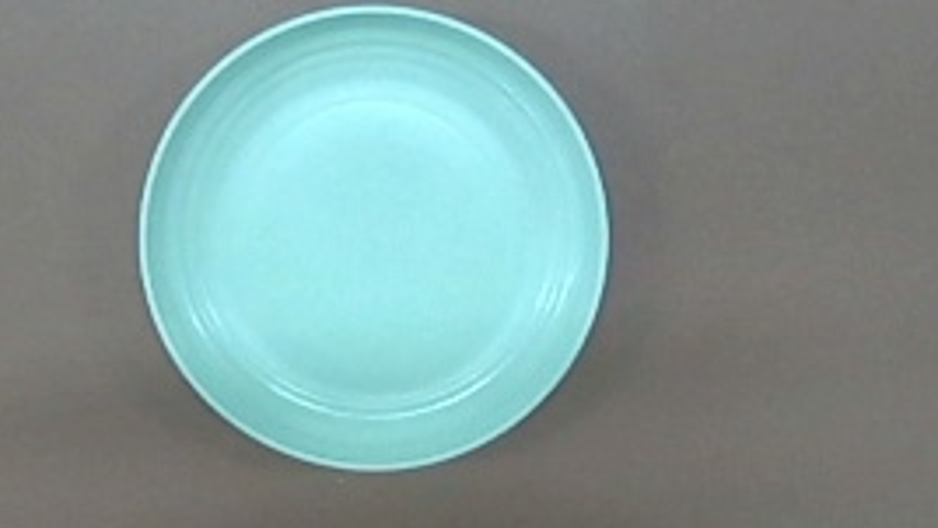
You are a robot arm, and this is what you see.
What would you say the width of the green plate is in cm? around 19.5 centimetres
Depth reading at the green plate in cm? around 58.2 centimetres
